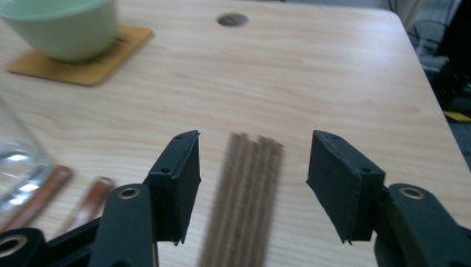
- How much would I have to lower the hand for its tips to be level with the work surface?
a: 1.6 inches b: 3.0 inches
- b
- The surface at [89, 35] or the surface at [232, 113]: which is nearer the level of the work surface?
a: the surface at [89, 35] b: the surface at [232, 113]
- b
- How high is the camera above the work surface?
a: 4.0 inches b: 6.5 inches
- b
